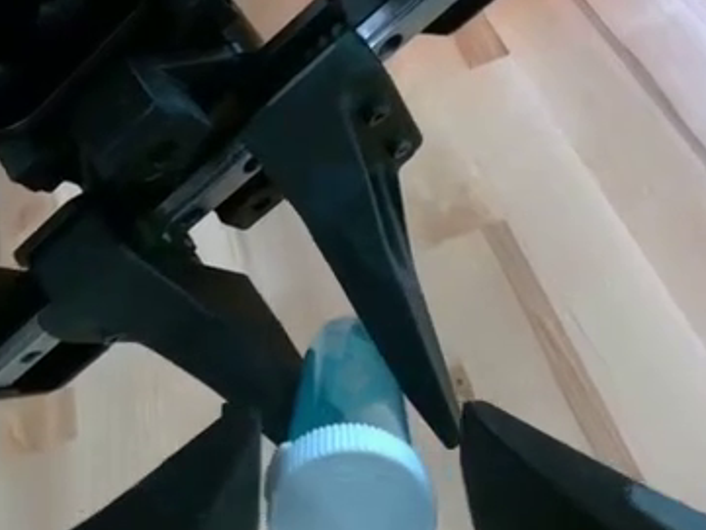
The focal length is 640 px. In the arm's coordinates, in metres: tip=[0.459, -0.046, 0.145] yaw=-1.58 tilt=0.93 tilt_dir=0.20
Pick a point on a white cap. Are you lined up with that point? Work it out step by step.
White cap: pixel (351, 507)
Where the gripper would land if it went straight down: (378, 435)
Gap right in the picture ≈ -0.004 m
Gap up in the picture ≈ -0.014 m
Picture right, in the arm's axes = (cos(yaw), sin(yaw)) = (cos(-1.58), sin(-1.58)) = (-0.009, -1.000)
Picture up, in the arm's axes = (-sin(yaw), cos(yaw)) = (1.000, -0.009)
Move = gap right × picture right + gap up × picture up = -0.004 × (-0.009, -1.000) + (-0.014) × (1.000, -0.009) = (-0.014, 0.004) m
Goal = tip + move = (0.459, -0.046) + (-0.014, 0.004) = (0.445, -0.042) m
Distance to move = √((-0.014)² + 0.004²) = 0.015 m
Lined up (within 0.02 m)? 0.015 < 0.02, so yes
